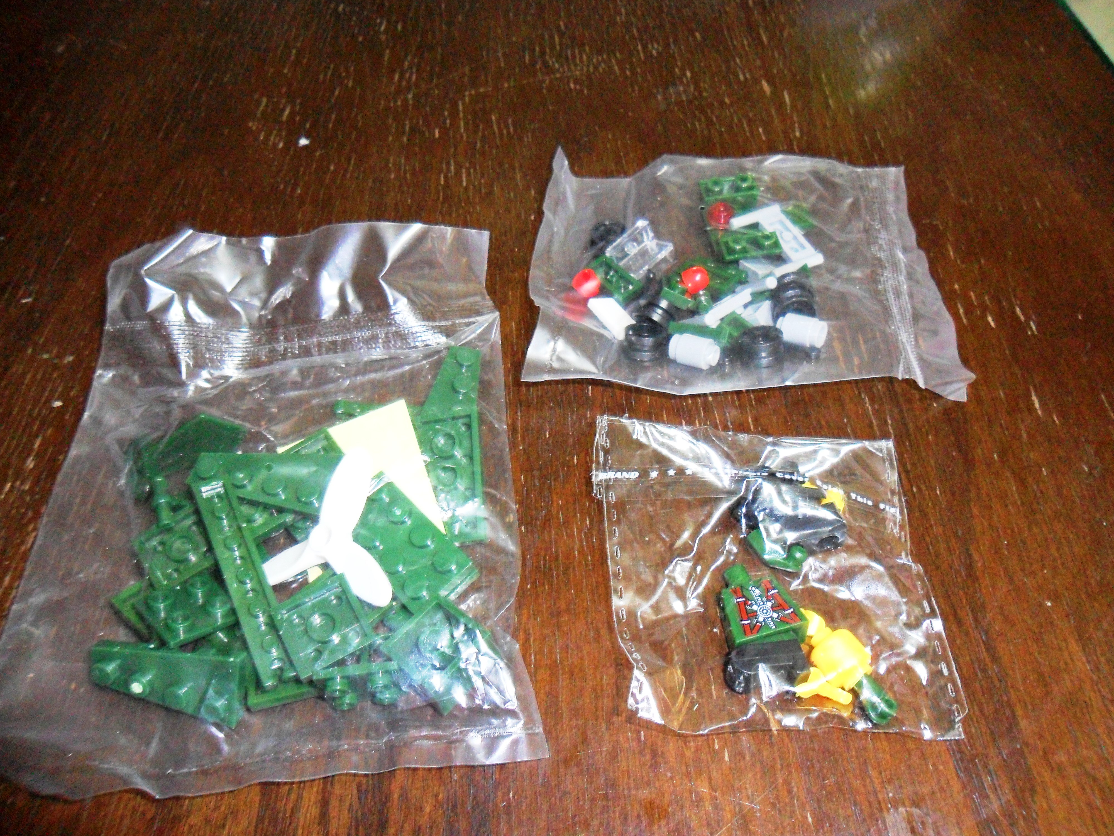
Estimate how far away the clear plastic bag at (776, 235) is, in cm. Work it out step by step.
Edge pixels: (523, 368), (973, 376)
Actual span ≈ 12.3 cm
Span in pixels = √((973 − 523)² + (376 − 368)²) = 450 px
Focal length ≈ 870 px
Distance from the camera = focal length × actual span / span in pixels = 870 × 12.3 / 450 = 23.8 cm
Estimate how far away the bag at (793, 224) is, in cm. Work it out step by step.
Edge pixels: (522, 369), (974, 377)
Actual span ≈ 12.3 cm
Span in pixels = √((974 − 522)² + (377 − 369)²) = 452 px
Distance from the camera = focal length × actual span / span in pixels = 870 × 12.3 / 452 = 23.7 cm
